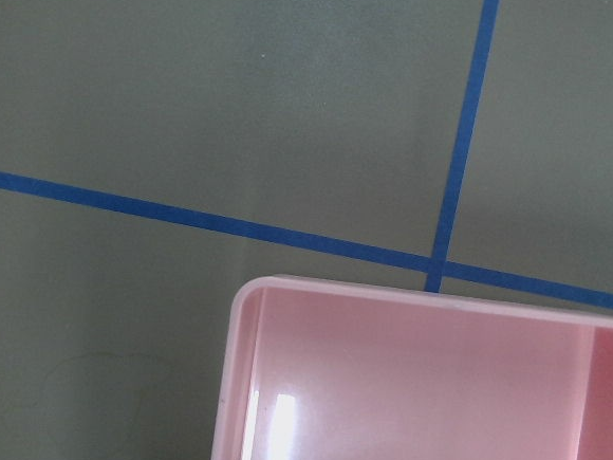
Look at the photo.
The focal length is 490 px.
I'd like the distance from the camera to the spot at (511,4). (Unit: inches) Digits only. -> 12
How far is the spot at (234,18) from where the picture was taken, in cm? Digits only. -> 30
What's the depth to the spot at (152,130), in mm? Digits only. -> 304
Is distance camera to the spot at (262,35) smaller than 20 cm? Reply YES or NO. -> NO.
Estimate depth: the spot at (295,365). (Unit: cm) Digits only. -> 31
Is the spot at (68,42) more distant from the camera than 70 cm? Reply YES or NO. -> NO.
